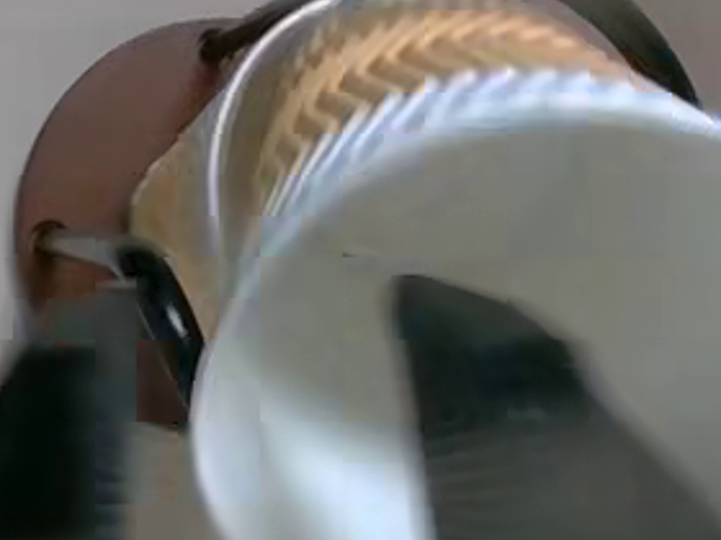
Operator: How far is the spot at pixel (32, 96) from me, looking through this camera (cm)?
Robot: 24.1 centimetres.
Operator: Which has the larger distance to the camera, the spot at pixel (16, 389) or the spot at pixel (86, 127)?
Robot: The spot at pixel (86, 127).
Operator: Report the depth difference of the spot at pixel (209, 27) with respect to the spot at pixel (495, 446). I need it in cm.
Robot: 18.2 centimetres.
Operator: Give me the depth of the spot at pixel (426, 435). I need it in cm.
Robot: 8.2 centimetres.
Operator: Check: the spot at pixel (575, 397) nearer than 20 centimetres to camera?
Robot: Yes.
